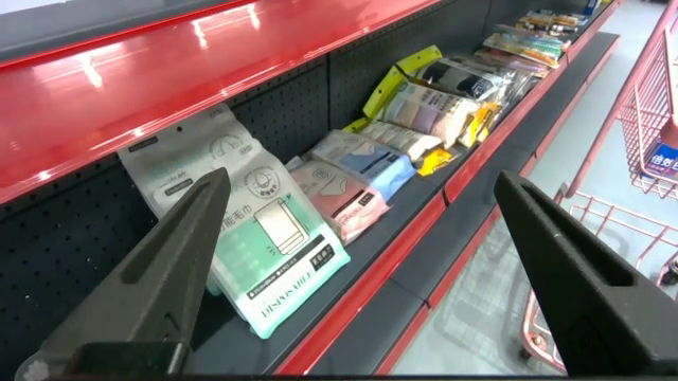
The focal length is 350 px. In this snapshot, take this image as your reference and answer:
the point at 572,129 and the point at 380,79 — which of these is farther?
the point at 572,129

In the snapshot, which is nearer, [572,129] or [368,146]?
[368,146]

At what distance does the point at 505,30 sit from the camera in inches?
50.07

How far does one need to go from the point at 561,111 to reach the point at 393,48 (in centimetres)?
118.0

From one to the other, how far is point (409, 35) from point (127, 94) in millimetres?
877

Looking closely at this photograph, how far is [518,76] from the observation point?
965 millimetres

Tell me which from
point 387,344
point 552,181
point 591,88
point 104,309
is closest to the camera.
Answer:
point 104,309

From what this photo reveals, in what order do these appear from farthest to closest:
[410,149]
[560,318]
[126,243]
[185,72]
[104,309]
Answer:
1. [410,149]
2. [126,243]
3. [185,72]
4. [560,318]
5. [104,309]

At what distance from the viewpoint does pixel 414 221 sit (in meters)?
0.64

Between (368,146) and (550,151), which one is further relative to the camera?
(550,151)

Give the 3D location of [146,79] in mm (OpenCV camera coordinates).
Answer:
(-82, -51, 150)

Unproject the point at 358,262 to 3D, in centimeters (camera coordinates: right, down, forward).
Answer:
(3.4, 10.6, 56.2)

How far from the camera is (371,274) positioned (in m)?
0.56

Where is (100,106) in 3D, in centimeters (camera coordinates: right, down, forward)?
(-9.6, -3.7, 14.1)

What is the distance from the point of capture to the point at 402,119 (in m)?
0.80

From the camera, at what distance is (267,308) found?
46.6cm

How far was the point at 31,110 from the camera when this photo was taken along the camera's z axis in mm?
127

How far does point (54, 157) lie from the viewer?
0.13 m

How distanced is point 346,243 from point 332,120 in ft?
1.17

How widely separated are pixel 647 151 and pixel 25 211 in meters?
0.88

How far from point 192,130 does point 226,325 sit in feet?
0.97

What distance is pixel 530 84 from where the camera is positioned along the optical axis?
98.3cm

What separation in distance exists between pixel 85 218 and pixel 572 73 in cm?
223.5
